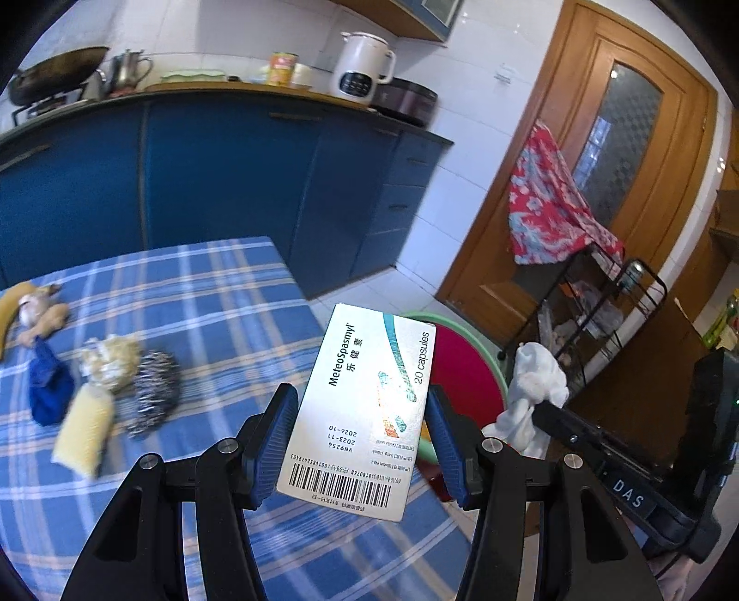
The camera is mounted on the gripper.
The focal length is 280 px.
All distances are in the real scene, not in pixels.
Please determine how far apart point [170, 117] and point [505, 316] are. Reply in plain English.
approx 149.0 cm
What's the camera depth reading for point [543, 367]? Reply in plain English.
It's roughly 16.5 cm from the lens.
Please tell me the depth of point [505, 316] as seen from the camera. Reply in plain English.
It's roughly 129.7 cm from the lens.
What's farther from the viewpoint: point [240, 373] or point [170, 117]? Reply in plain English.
Point [170, 117] is the more distant one.
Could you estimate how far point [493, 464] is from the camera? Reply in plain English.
6.7 cm or so.
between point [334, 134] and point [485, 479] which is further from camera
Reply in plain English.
Point [334, 134].
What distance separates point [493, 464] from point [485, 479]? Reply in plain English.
It comes to 0.5 cm.
